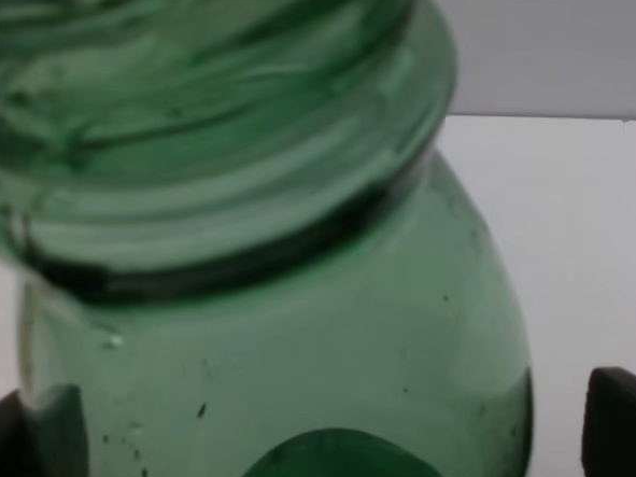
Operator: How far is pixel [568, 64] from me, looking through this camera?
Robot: 0.350 metres
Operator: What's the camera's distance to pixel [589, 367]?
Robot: 0.275 metres
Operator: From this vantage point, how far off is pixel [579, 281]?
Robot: 0.308 metres
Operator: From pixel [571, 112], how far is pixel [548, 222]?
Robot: 0.075 metres
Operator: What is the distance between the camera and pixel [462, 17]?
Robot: 0.346 metres
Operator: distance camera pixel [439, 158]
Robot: 0.368 metres
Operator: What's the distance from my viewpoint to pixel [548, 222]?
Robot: 0.337 metres
